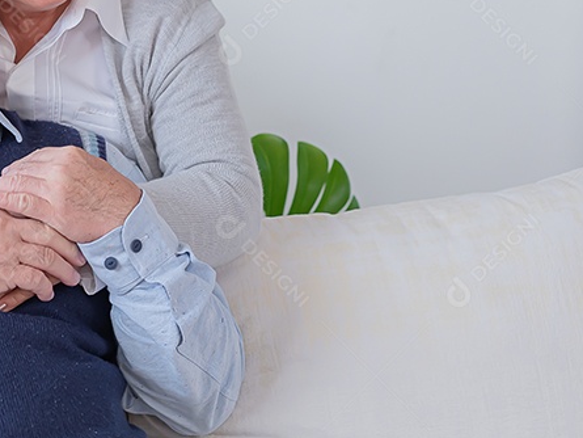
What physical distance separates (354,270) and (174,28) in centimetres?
39

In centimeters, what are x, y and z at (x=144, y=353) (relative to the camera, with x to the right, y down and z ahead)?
(-16, 15, 147)

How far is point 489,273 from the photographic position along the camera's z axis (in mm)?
1755

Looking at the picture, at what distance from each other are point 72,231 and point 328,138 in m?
1.44

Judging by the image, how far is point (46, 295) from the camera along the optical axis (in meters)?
1.42

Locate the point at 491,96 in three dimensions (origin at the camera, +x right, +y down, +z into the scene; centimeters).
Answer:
(43, -27, 288)

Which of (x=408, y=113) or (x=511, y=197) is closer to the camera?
(x=511, y=197)

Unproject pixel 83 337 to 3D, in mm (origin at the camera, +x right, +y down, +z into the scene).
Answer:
(-235, 135, 1471)

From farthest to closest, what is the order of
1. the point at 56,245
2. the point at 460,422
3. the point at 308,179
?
the point at 308,179 → the point at 460,422 → the point at 56,245

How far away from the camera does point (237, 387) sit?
156 centimetres

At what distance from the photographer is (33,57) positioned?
1654 millimetres

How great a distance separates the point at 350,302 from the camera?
170 centimetres

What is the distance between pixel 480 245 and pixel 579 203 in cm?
15

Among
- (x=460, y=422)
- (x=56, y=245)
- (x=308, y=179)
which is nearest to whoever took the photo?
(x=56, y=245)

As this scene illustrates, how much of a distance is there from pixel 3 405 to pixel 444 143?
1.69 metres

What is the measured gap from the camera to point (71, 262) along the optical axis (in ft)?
4.68

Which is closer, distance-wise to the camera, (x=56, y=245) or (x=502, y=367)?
(x=56, y=245)

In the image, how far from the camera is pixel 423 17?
2.80 m

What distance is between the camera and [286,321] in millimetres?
1667

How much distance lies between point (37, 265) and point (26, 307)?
65 mm

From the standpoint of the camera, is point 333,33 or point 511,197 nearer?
point 511,197

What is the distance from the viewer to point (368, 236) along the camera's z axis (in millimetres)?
1764

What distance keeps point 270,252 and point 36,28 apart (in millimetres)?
426
